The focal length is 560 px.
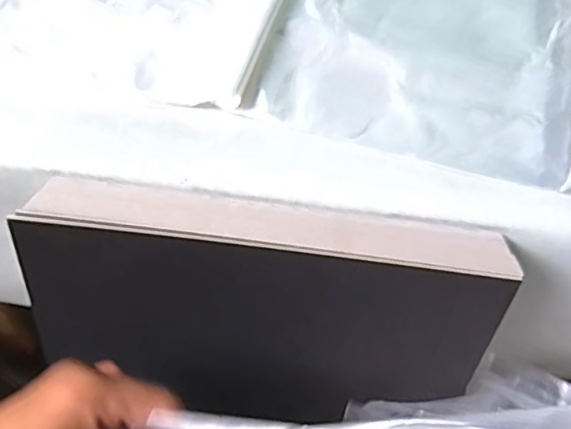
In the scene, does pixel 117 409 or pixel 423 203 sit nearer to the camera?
pixel 117 409

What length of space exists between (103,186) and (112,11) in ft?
0.529

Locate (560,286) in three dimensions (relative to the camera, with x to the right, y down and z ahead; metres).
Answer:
(0.163, 0.044, 0.344)

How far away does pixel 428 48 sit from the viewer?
1.301 ft

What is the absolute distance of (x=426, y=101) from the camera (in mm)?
363

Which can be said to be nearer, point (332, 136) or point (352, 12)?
point (332, 136)

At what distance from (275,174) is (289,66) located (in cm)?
8.8

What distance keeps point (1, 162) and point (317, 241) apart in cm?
18.9

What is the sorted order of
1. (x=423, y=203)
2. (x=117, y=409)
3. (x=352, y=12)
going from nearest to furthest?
(x=117, y=409)
(x=423, y=203)
(x=352, y=12)

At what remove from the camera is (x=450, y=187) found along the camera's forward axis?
1.062ft

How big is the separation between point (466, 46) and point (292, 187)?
0.561 feet

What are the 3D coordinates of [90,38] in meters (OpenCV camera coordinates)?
(-0.130, -0.115, 0.379)

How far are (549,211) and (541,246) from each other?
19 mm

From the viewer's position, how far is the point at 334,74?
37.5 centimetres

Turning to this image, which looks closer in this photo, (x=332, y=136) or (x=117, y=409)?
(x=117, y=409)

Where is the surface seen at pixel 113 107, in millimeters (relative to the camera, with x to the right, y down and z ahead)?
(-107, -64, 348)

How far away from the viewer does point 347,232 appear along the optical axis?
0.300 meters

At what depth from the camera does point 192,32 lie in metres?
0.401

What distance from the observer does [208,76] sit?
1.200 ft

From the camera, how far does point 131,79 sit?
14.20 inches

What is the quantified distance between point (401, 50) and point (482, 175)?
0.115 m

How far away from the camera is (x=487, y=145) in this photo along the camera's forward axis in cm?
34.0

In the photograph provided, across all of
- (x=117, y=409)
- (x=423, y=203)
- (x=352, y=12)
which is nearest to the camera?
(x=117, y=409)
